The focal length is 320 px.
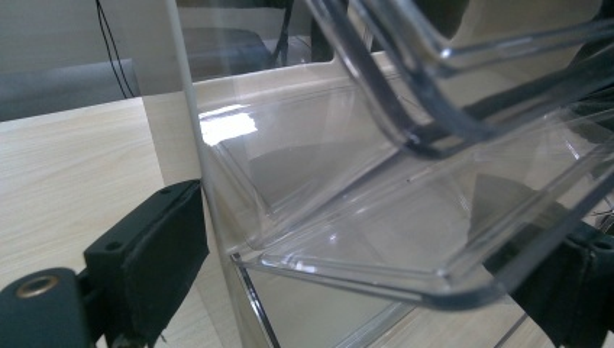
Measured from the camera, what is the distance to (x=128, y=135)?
13.24 inches

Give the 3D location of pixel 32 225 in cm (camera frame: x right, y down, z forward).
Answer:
(-21.5, 4.0, 24.4)

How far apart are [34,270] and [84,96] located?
1.316 metres

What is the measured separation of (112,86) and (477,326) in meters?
1.521

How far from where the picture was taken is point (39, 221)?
24.7cm

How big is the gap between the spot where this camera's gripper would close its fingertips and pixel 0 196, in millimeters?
302

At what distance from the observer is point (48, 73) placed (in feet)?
4.074

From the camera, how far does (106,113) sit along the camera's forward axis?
36.0 centimetres

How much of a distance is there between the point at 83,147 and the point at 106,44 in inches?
48.46

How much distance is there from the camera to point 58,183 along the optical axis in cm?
27.7

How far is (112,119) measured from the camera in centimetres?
35.3

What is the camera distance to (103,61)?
4.272ft

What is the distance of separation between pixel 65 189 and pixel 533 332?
395 millimetres

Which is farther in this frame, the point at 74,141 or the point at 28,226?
the point at 74,141

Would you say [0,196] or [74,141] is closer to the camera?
[0,196]

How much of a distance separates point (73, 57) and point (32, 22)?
152 mm

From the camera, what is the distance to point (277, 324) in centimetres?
21.3

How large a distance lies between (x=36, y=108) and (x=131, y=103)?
1.154 metres

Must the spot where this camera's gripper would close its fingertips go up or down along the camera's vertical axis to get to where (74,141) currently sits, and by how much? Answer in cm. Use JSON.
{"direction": "up", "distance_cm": 4.1}

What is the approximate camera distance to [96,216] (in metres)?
0.257

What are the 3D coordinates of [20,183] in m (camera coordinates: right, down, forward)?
(-0.250, 0.008, 0.272)

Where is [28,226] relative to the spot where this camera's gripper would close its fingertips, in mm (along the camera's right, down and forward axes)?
(-226, 33, 128)

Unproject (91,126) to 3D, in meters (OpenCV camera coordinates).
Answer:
(-0.235, -0.052, 0.340)
